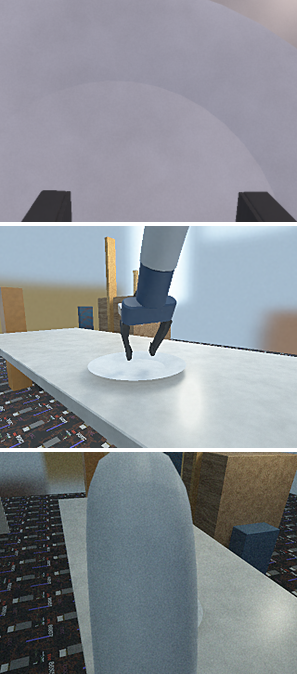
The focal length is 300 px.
The surface at (250, 142): less than 23 cm from camera? Write 1 for yes and 0 for no. 1
Please verify whether the lens is less than 20 cm from the plate @ (111, 133). Write 1 for yes and 0 for no. 1
The surface at (271, 4) or the surface at (164, 156): which one is farther away from the camera? the surface at (271, 4)
From where this photo was taken, how far away is the surface at (38, 30)? Round it. 14 cm
Is the gap between the camera and the surface at (94, 141) smaller than 6 cm? Write 1 for yes and 0 for no. 0
Tell me how far into the scene the surface at (36, 168) sits, measured from the camera. Round it. 13 cm
